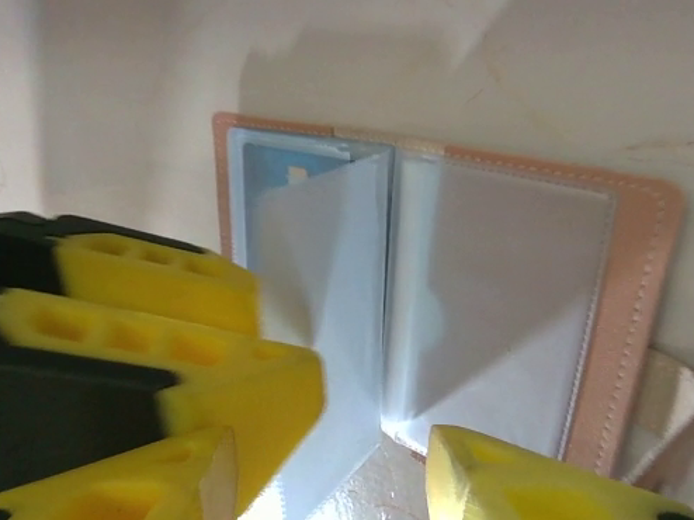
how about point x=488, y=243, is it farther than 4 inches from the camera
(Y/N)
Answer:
Y
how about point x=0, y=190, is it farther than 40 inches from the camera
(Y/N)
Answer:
N
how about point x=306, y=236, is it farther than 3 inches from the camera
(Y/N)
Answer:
Y
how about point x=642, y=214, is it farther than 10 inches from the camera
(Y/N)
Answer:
N
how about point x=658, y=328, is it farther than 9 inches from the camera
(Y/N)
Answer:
N
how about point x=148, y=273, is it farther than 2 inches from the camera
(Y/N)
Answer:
Y
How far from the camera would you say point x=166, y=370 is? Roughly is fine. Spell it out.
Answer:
Four inches
